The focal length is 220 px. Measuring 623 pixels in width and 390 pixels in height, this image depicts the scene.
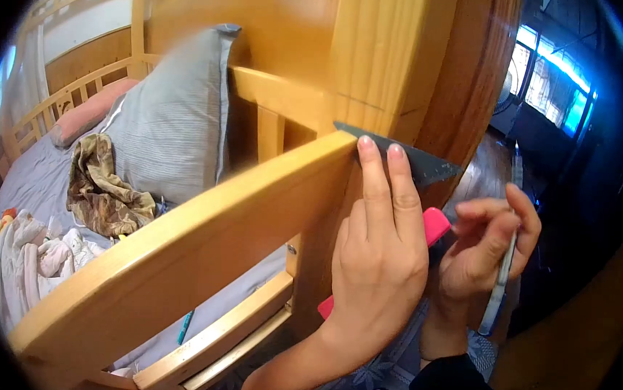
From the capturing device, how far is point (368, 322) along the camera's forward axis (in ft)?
0.446

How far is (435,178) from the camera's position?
0.143 metres

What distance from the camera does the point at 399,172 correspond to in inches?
5.78

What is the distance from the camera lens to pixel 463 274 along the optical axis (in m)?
0.139

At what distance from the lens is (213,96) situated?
0.371 m

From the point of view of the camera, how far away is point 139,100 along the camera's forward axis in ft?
1.482

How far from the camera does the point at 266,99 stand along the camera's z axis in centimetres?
34.8
